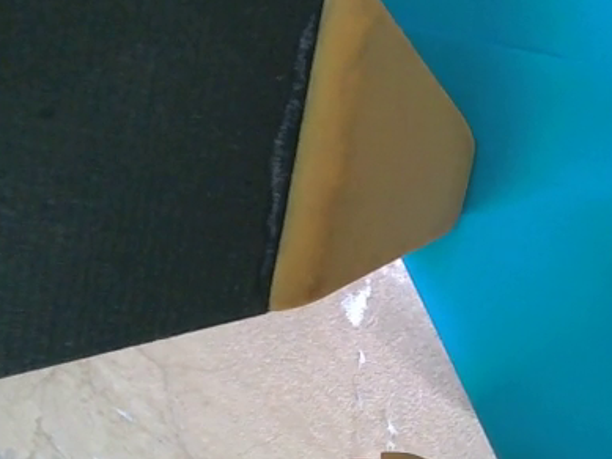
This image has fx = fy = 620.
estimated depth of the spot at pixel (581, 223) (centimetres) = 8
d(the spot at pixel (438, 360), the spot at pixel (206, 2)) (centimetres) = 7
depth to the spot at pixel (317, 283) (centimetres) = 7
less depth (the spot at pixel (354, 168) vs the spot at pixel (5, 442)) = spot at pixel (354, 168)
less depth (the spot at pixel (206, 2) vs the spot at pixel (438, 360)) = spot at pixel (206, 2)
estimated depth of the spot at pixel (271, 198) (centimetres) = 6
